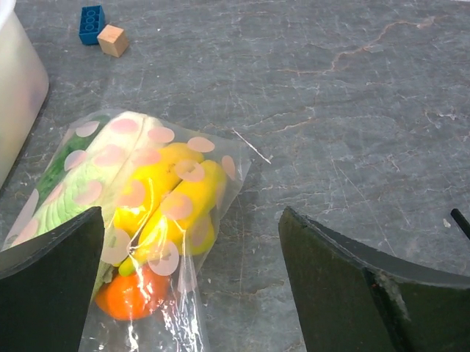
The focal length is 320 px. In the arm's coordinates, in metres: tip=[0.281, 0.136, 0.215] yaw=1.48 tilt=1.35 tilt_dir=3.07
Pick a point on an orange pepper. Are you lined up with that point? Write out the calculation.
Orange pepper: pixel (130, 297)
Where the gripper would land if it went straight down: (206, 279)
Error right in the picture ≈ -0.054 m
Error up in the picture ≈ -0.027 m
Picture right, in the arm's axes = (cos(yaw), sin(yaw)) = (cos(1.48), sin(1.48)) = (0.091, 0.996)
Picture up, in the arm's axes = (-sin(yaw), cos(yaw)) = (-0.996, 0.091)
Move = error right * picture right + error up * picture up = -0.054 * (0.091, 0.996) + (-0.027) * (-0.996, 0.091) = (0.022, -0.056) m
Target = tip + move = (0.281, 0.136) + (0.022, -0.056) = (0.303, 0.080) m
Distance to move = sqrt(0.022^2 + (-0.056)^2) = 0.060 m
Lined up (within 0.02 m)? 0.060 >= 0.02, so no
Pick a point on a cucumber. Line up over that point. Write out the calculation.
Cucumber: pixel (78, 143)
Where the gripper would land if it went straight down: (206, 279)
Error right in the picture ≈ -0.122 m
Error up in the picture ≈ 0.117 m
Picture right, in the arm's axes = (cos(yaw), sin(yaw)) = (cos(1.48), sin(1.48)) = (0.091, 0.996)
Picture up, in the arm's axes = (-sin(yaw), cos(yaw)) = (-0.996, 0.091)
Move = error right * picture right + error up * picture up = -0.122 * (0.091, 0.996) + 0.117 * (-0.996, 0.091) = (-0.128, -0.111) m
Target = tip + move = (0.281, 0.136) + (-0.128, -0.111) = (0.153, 0.025) m
Distance to move = sqrt((-0.128)^2 + (-0.111)^2) = 0.169 m
Lined up before moving (within 0.02 m)? 0.169 >= 0.02, so no
